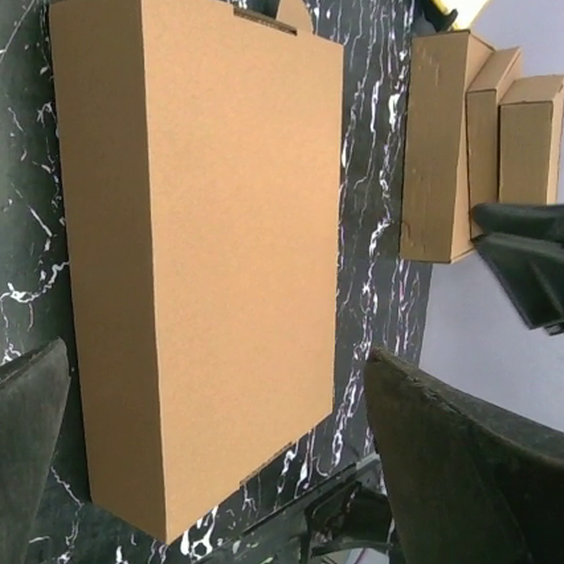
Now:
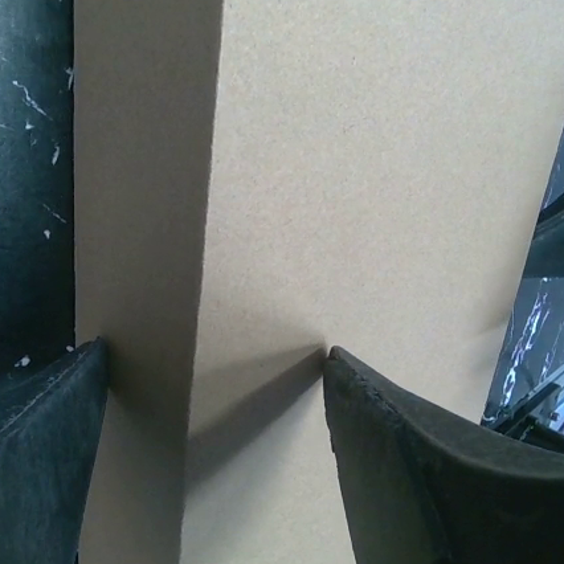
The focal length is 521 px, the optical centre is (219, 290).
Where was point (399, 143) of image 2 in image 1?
[222, 170]
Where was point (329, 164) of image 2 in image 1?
[183, 165]
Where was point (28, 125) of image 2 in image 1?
[12, 133]
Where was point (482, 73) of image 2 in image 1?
[269, 150]
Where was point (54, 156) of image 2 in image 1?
[23, 156]
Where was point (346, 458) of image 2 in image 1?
on the gripper
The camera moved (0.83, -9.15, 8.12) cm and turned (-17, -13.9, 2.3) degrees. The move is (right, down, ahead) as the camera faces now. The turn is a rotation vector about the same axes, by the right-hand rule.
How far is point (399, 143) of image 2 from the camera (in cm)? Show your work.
Same point in image 1: (222, 170)
Lens distortion: small
With the camera's turn undone = (222, 170) rotated by (17, 13.9, -2.3) degrees = (352, -21)
Shift in y = -21 - 143 = -164 px
Pixels from centre = -21 - 290 = -311 px
Depth = (focal length × move down - pixels from centre × move ahead) / shift = (521 × (-9.15) - (-311) × 8.12) / (-164) = (-4767.15 - (-2525.32)) / (-164) = -2241.83 / (-164) = 13.7 cm
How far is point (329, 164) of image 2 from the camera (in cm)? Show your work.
Same point in image 1: (183, 165)
Lens distortion: small
With the camera's turn undone = (183, 165) rotated by (17, 13.9, -2.3) degrees = (306, -21)
Shift in y = -21 - 164 = -185 px
Pixels from centre = -21 - 290 = -311 px
Depth = (focal length × move down - pixels from centre × move ahead) / shift = (521 × (-9.15) - (-311) × 8.12) / (-185) = (-4767.15 - (-2525.32)) / (-185) = -2241.83 / (-185) = 12.1 cm
